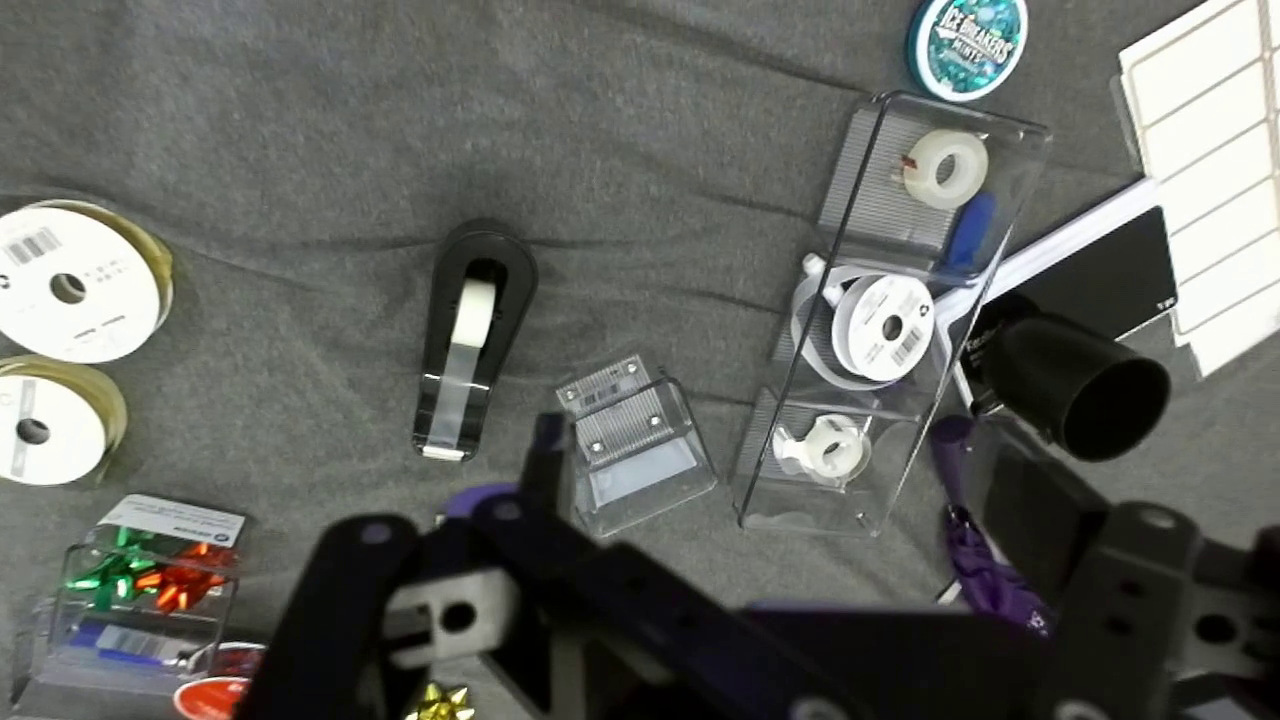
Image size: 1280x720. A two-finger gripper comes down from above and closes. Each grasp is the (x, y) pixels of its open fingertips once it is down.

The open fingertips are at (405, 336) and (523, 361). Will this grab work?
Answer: Yes

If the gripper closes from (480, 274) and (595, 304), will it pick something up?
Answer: No

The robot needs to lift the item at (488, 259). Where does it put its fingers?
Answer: [[409, 319], [522, 350]]

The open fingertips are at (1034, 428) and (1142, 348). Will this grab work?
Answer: Yes

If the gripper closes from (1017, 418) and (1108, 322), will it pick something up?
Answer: Yes

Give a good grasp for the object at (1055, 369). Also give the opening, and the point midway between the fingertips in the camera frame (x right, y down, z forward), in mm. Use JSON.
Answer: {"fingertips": [[1045, 439], [1134, 340]], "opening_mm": 90, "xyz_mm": [320, 20, 524]}

